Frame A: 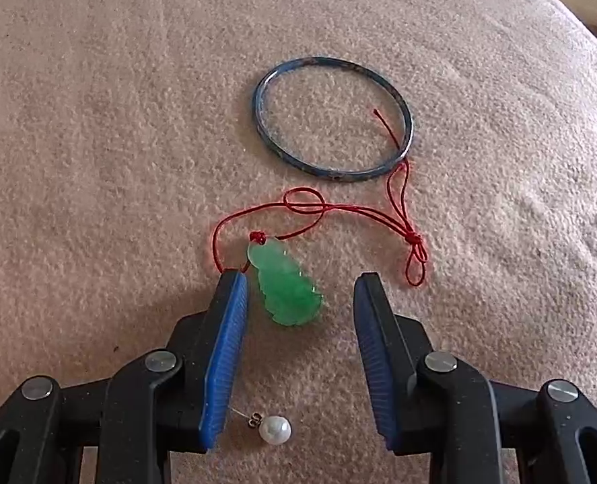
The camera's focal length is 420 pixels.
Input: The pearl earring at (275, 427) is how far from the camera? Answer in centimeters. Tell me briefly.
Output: It's 11.0 centimetres away.
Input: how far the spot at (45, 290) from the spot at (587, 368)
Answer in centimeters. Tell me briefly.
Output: 20.7 centimetres
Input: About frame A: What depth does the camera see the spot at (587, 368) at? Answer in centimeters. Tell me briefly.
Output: Maybe 14.0 centimetres.
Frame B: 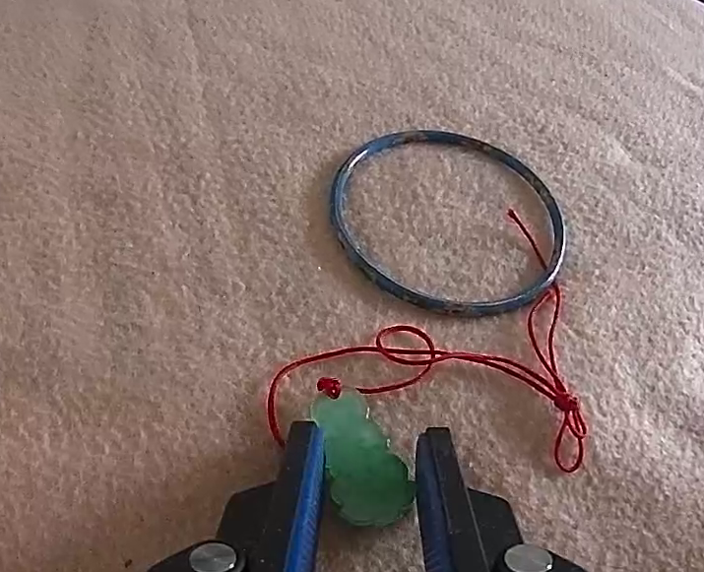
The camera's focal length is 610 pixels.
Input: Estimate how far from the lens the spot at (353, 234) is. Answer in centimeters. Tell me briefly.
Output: 16.5 centimetres or so.
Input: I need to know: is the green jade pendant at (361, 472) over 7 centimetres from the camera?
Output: Yes
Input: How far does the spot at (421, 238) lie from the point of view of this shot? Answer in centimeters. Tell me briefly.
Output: Approximately 16.8 centimetres.
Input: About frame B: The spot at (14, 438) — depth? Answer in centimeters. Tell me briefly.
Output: Depth: 11.5 centimetres.
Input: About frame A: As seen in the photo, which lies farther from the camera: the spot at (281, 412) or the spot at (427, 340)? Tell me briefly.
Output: The farther one is the spot at (281, 412).
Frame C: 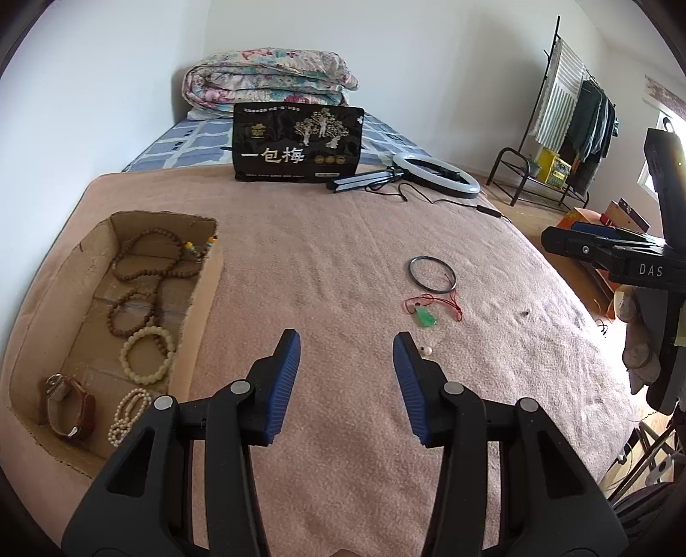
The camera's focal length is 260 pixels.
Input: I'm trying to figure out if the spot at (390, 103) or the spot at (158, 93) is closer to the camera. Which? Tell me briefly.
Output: I'd say the spot at (158, 93).
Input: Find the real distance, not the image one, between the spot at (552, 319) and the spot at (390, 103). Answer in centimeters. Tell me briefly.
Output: Roughly 164.6 centimetres.
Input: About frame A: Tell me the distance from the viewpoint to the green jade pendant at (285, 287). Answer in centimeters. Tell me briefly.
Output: The green jade pendant at (285, 287) sits about 13.0 centimetres away.
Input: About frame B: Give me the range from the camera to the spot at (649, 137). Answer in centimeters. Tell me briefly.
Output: Approximately 22.3 centimetres.
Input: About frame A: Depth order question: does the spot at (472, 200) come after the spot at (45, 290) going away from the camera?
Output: Yes
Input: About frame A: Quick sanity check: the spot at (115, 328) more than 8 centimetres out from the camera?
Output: Yes
